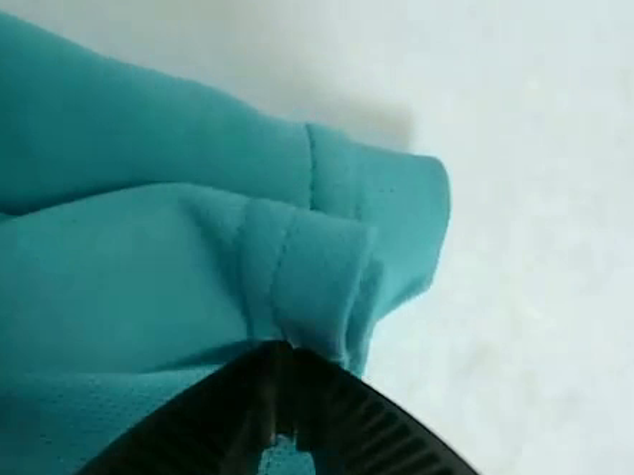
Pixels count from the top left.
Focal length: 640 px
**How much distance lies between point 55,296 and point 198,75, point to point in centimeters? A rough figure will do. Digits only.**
5

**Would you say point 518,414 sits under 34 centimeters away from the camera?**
Yes

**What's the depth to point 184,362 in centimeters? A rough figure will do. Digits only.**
13

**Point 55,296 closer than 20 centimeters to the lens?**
Yes

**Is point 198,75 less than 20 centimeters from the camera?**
Yes

